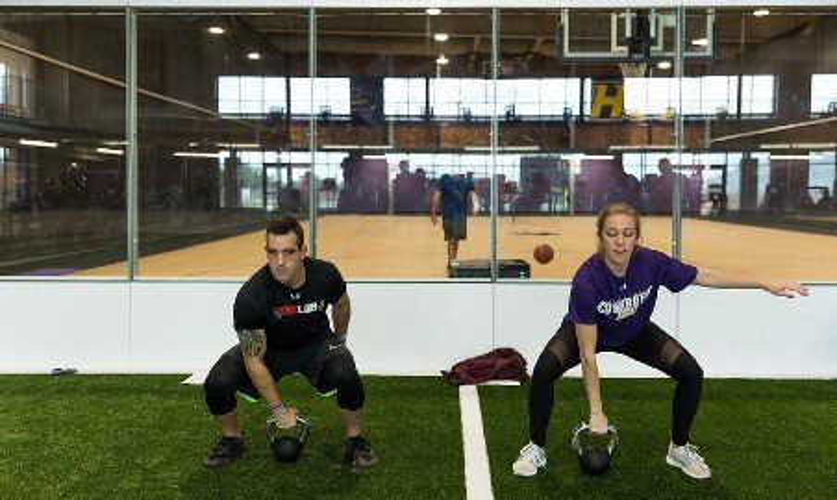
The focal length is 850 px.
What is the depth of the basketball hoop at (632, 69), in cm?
721.1
